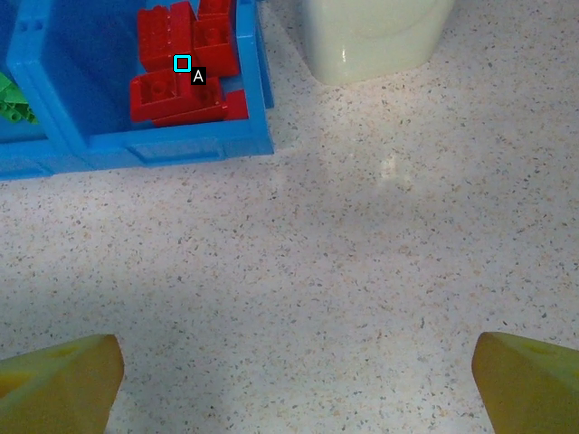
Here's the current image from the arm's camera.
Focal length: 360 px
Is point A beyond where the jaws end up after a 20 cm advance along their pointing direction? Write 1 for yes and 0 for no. 1
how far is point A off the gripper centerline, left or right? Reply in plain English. Just about 10.3 cm left.
